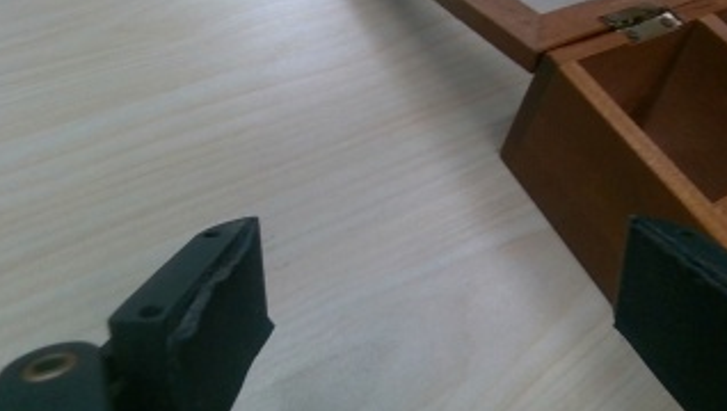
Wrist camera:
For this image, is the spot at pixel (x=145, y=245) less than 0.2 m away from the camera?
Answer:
Yep.
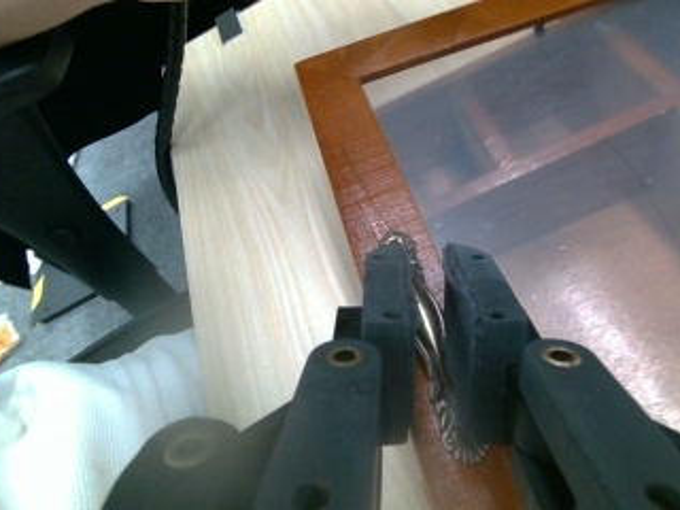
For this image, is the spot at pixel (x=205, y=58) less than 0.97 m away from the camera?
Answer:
Yep.
